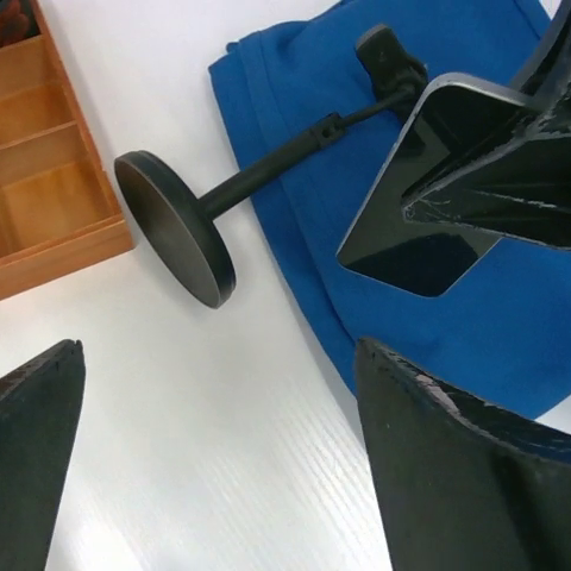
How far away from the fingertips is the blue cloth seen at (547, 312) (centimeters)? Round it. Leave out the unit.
32
